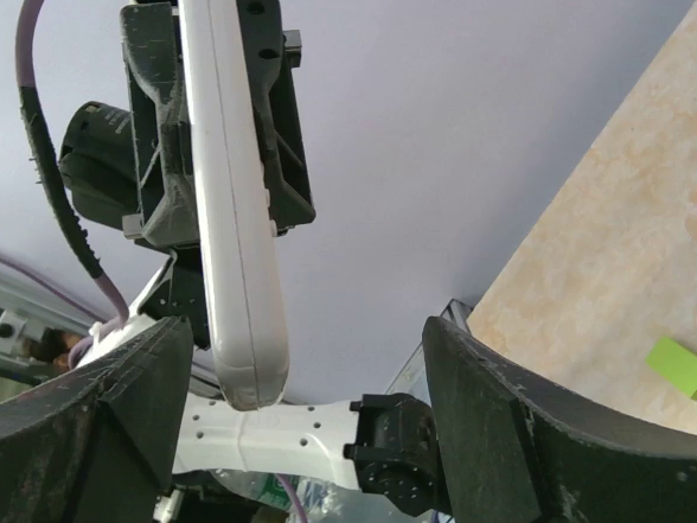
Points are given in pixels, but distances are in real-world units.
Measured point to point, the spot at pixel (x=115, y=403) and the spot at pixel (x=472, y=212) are 65.3 centimetres apart.
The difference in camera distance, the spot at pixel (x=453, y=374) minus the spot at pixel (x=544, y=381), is 2.2 centimetres.
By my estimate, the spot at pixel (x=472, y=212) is 70.4 centimetres from the camera.
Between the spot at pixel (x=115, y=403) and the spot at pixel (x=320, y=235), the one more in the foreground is the spot at pixel (x=115, y=403).
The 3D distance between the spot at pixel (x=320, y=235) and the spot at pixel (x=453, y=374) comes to 60.1 centimetres.
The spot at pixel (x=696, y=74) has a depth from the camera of 49.4 centimetres.
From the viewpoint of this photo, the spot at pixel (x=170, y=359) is 12.7 centimetres away.
